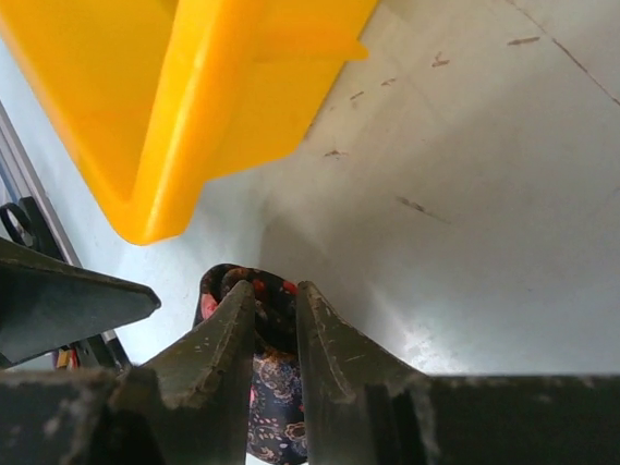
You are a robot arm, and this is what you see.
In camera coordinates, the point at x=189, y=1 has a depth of 78 millimeters.
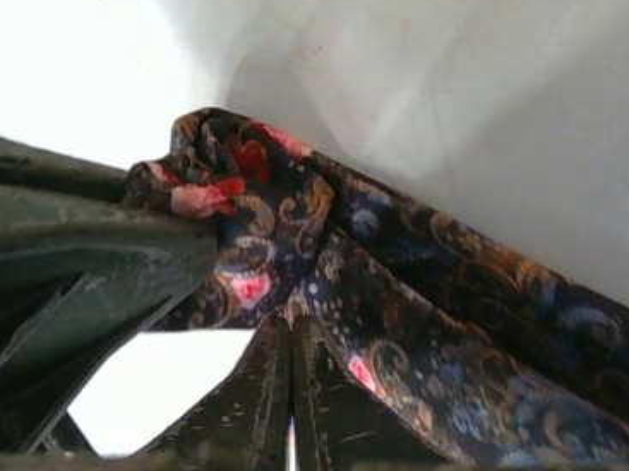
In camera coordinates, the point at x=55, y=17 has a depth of 196 millimeters.
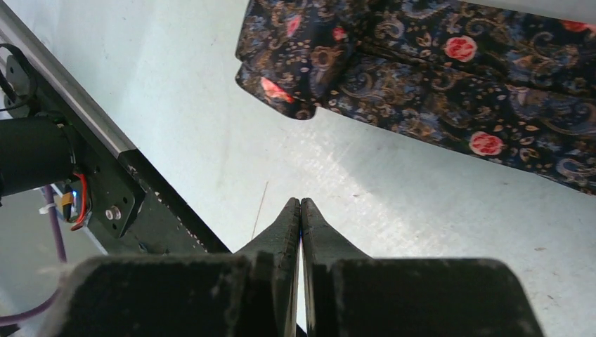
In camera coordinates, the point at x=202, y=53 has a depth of 200 millimeters.
